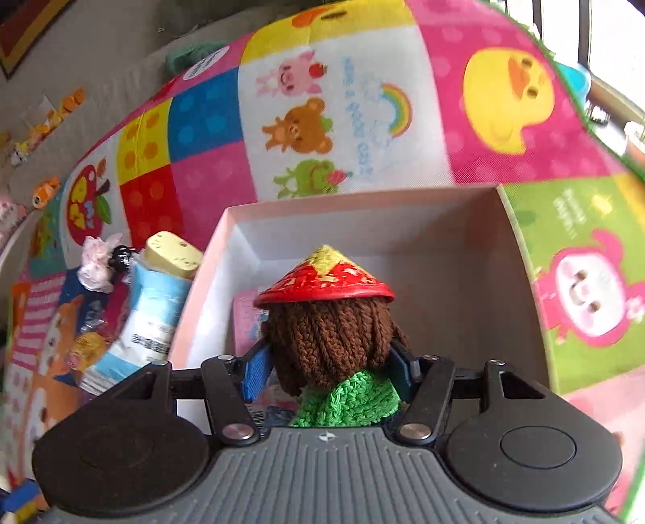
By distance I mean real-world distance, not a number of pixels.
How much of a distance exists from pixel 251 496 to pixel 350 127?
292 mm

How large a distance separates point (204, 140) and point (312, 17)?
202 millimetres

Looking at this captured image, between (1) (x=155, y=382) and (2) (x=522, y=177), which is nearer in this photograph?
(1) (x=155, y=382)

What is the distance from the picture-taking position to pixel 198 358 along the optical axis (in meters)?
0.176

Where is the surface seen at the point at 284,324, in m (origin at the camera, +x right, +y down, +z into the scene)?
(-0.018, 0.022, 0.123)

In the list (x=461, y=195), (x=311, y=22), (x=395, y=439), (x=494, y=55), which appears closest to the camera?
(x=395, y=439)

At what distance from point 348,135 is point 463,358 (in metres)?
0.222

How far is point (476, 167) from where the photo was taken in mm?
260

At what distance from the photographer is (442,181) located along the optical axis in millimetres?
270

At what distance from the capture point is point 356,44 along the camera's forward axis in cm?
24.1

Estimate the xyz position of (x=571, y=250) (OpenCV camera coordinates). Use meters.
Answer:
(0.204, -0.018, 0.190)

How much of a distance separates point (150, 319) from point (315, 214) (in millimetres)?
137

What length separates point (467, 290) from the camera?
0.202 m

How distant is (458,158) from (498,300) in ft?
0.538

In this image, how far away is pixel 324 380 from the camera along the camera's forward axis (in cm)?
11.5

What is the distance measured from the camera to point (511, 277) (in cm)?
14.8

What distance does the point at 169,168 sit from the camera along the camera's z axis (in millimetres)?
306

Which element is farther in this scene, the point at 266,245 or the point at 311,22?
the point at 311,22

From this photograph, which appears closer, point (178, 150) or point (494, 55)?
point (494, 55)

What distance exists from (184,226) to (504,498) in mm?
367

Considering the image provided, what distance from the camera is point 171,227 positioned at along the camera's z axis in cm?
33.0

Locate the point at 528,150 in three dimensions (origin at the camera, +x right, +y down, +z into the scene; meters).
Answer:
(0.212, -0.128, 0.247)

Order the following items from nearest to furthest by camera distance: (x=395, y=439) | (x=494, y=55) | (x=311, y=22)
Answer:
1. (x=395, y=439)
2. (x=494, y=55)
3. (x=311, y=22)
